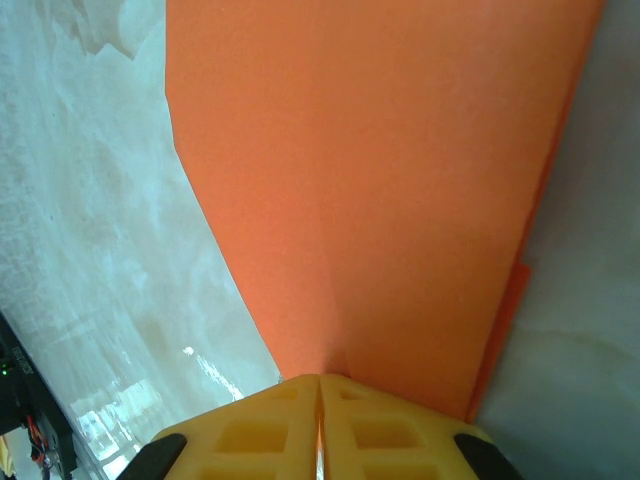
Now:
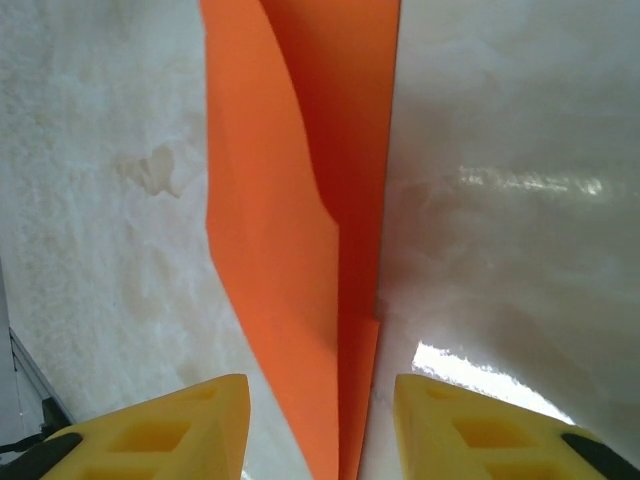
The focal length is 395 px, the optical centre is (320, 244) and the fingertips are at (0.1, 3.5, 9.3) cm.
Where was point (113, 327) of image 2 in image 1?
[52, 246]
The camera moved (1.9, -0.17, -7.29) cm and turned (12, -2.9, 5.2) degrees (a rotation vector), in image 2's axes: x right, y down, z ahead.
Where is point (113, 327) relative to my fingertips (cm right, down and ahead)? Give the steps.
Same point in image 1: (52, 246)
Lens distortion: small
Without the rotation = (52, 246) rotated by (-12, 2.9, -5.2) degrees = (78, 352)
Disparity in x = 78 - 113 = -35 px
Pixels from centre = 78 - 320 = -242 px
Depth = (focal length × move right - pixels from centre × move ahead) / disparity = (395 × 1.9 - (-242) × (-7.29)) / (-35) = (750.5 - 1764.18) / (-35) = -1013.68 / (-35) = 29.0 cm
Right of the camera ≈ -15.4 cm
Down from the camera ≈ 6.2 cm
Offset = (right, down, depth) - fingertips = (-15.4, 6.2, 29.0) - (0.1, 3.5, 9.3) = (-15.5, 2.7, 19.7) cm
Between the fingers? no
